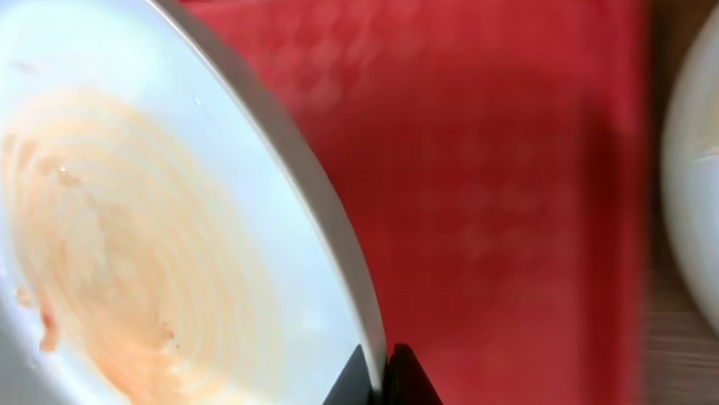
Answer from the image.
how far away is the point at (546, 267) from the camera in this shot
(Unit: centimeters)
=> 16.3
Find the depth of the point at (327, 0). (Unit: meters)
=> 0.194
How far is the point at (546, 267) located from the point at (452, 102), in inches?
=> 2.9
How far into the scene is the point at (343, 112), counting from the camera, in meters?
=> 0.191
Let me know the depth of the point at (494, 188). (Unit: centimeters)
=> 17.0
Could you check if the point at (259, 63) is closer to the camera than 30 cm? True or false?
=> True
